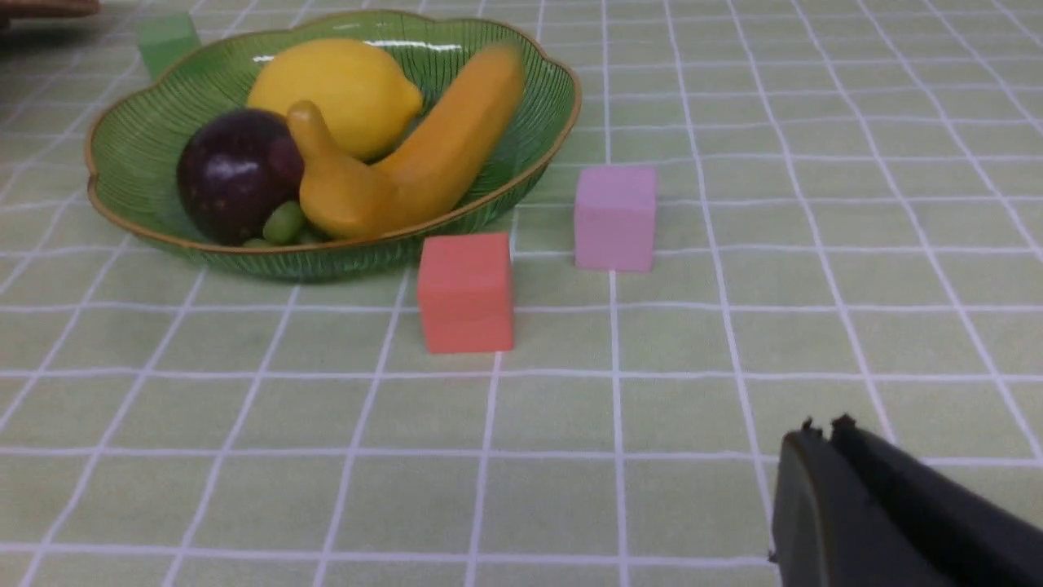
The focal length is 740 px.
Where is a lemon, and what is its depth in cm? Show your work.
Pixel: (335, 72)
Edges: (273, 57), (410, 122)
Span in the image = sqrt((410 - 273)^2 + (122 - 57)^2) = 152 px
Actual span ≈ 8.1 cm
Distance = focal length * actual span / span in the image = 740 * 8.1 / 152 = 39.4 cm
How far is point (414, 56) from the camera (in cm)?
45.3
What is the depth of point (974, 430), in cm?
25.4
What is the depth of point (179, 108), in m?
0.429
